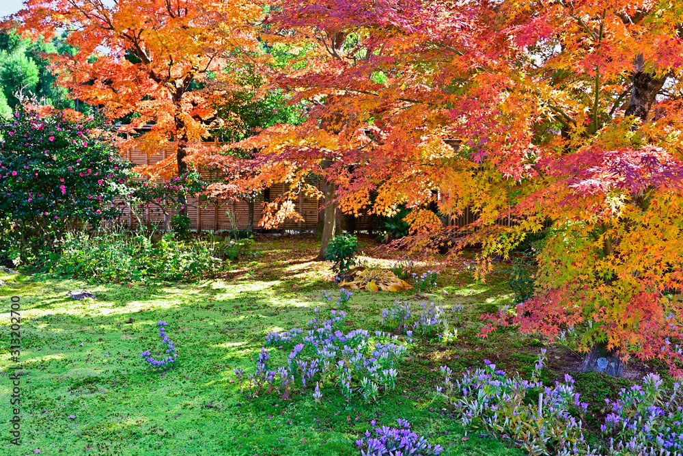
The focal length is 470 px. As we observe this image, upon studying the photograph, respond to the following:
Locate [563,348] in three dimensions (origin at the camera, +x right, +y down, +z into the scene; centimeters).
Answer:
(257, 139, 543)

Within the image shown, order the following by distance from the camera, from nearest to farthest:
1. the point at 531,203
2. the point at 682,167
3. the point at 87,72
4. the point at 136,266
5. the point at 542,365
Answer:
1. the point at 682,167
2. the point at 531,203
3. the point at 542,365
4. the point at 136,266
5. the point at 87,72

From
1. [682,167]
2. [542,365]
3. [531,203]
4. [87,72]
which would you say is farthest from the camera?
[87,72]

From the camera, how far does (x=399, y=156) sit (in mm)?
4680

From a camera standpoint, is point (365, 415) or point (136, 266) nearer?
point (365, 415)

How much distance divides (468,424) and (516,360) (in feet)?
5.41

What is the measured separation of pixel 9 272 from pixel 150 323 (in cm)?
384

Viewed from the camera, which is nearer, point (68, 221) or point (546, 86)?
point (546, 86)

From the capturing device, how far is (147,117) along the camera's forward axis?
451 inches

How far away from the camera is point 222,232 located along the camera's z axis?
15.3 m

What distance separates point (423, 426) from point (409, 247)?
89.3 inches

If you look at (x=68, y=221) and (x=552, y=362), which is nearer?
(x=552, y=362)

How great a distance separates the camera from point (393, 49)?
4.35 m

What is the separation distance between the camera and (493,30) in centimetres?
424

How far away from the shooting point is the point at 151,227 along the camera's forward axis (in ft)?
46.5

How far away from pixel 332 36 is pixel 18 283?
301 inches

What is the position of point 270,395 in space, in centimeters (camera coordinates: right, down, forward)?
(-61, 144, 404)

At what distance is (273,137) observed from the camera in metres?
8.35

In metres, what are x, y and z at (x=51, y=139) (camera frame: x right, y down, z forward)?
(-5.62, -1.71, 9.08)

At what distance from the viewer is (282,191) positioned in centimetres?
1595

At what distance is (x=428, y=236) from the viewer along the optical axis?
16.8 ft

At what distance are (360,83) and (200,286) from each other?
16.1 feet

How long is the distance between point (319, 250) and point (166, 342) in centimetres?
752
